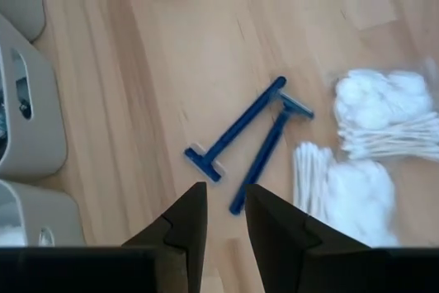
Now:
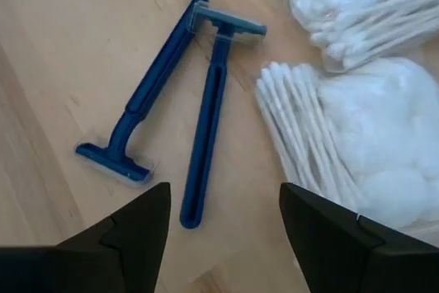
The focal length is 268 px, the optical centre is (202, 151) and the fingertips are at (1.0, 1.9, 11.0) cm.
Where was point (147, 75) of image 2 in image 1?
[236, 123]
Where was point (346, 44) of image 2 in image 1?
[354, 147]
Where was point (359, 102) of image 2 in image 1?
[345, 183]
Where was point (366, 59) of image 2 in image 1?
[363, 158]
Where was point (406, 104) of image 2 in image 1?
[369, 192]
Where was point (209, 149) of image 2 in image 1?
[257, 178]
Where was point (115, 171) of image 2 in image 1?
[202, 170]
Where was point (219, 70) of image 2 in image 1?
[278, 133]
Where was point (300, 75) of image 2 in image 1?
[321, 157]
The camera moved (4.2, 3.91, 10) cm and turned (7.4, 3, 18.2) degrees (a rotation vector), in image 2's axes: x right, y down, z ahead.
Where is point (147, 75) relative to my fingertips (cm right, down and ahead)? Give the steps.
Match in image 1: (236, 123)
Lens distortion: small
Without the rotation = (236, 123) rotated by (-7.4, -3, -18.2) degrees = (217, 150)
Shift in y = 150 - 75 = 75 px
Pixels from centre = 150 - 151 = -1 px
Depth = (focal length × move down - pixels from centre × move ahead) / shift = (268 × 3.91 - (-1) × 10) / 75 = (1047.88 - (-10)) / 75 = 1057.88 / 75 = 14.1 cm
Right of the camera = (x - centre x) × depth / focal length = (147 - 202) × 14.1 / 268 = -2.9 cm
Down from the camera = (y - centre y) × depth / focal length = (75 - 151) × 14.1 / 268 = -4.0 cm
Offset = (right, down, depth) - fingertips = (-2.9, -4.0, 14.1) - (1.0, 1.9, 11.0) = (-3.9, -5.9, 3.1) cm
Between the fingers? no
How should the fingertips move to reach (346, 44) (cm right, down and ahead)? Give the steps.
Match in image 1: (354, 147)
Lens distortion: small
Without the rotation = (354, 147) rotated by (-7.4, -3, -18.2) degrees = (332, 137)
Shift in y = 137 - 44 = 93 px
Pixels from centre = 137 - 151 = -14 px
Depth = (focal length × move down - pixels from centre × move ahead) / shift = (268 × 3.91 - (-14) × 10) / 93 = (1047.88 - (-140)) / 93 = 1187.88 / 93 = 12.8 cm
Right of the camera = (x - centre x) × depth / focal length = (346 - 202) × 12.8 / 268 = 6.9 cm
Down from the camera = (y - centre y) × depth / focal length = (44 - 151) × 12.8 / 268 = -5.1 cm
Offset = (right, down, depth) - fingertips = (6.9, -5.1, 12.8) - (1.0, 1.9, 11.0) = (5.9, -7.0, 1.8) cm
Between the fingers? no
